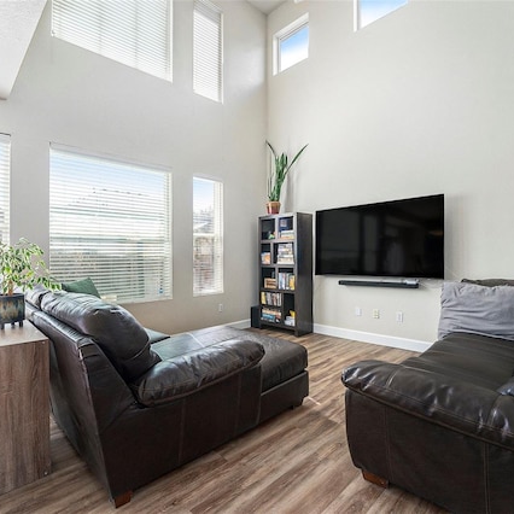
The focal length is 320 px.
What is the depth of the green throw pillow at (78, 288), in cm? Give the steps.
Edges: (61, 284), (98, 290)
True span ≈ 34.7 cm
Span in pixels = sqrt((98 - 61)^2 + (290 - 284)^2) = 37 px
Distance from the camera = focal length * true span / span in pixels = 320 * 34.7 / 37 = 300.1 cm
